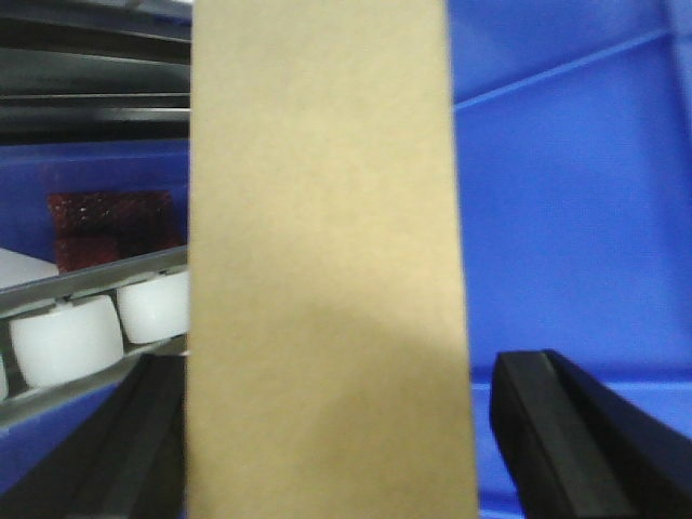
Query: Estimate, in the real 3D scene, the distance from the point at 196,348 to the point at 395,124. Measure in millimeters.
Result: Straight line: 54 mm.
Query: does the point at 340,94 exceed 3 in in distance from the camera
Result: yep
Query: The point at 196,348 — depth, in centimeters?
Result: That's 9.5 cm.
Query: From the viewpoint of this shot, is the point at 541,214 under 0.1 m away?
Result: nope
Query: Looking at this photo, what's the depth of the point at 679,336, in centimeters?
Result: The camera is 20.2 cm from the point at 679,336.
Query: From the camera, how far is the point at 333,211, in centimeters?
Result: Around 9.8 cm.
